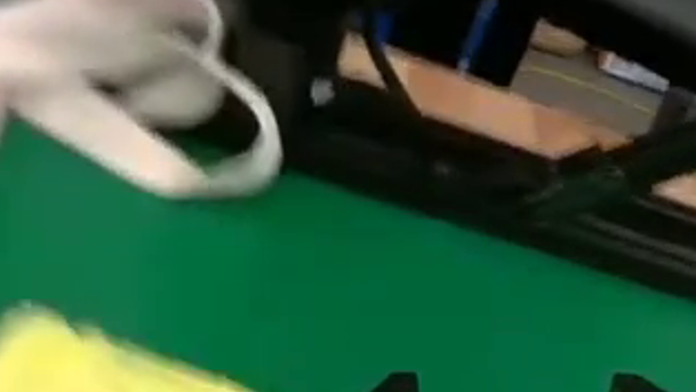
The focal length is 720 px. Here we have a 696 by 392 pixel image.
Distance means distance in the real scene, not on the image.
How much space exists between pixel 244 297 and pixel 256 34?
0.394ft

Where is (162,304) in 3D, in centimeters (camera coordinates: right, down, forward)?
(-6.8, 4.1, 27.4)

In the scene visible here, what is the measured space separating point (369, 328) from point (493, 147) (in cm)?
15.2

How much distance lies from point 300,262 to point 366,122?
9.8 centimetres

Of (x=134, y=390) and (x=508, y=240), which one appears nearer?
(x=134, y=390)

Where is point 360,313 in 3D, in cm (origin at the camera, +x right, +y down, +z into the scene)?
(0.5, 4.9, 29.8)

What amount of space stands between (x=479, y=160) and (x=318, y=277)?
4.92 inches

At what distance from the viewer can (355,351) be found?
281 millimetres

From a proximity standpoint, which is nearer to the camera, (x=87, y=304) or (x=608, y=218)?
(x=87, y=304)

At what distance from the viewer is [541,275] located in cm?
35.1

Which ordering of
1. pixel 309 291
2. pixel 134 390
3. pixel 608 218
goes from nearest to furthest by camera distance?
pixel 134 390
pixel 309 291
pixel 608 218

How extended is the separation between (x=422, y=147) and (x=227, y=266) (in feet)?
0.433

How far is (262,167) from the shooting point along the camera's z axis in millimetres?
330

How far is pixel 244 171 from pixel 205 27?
77 millimetres

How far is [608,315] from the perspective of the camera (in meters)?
0.340

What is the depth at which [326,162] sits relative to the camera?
0.358m

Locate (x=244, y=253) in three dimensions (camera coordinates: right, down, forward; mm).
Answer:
(-42, 25, 308)

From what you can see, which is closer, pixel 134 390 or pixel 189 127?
pixel 134 390

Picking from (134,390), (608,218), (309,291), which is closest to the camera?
(134,390)

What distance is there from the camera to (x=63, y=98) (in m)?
0.341

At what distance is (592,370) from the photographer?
307mm

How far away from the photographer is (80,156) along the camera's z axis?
12.92 inches

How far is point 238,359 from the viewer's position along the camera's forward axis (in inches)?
10.35
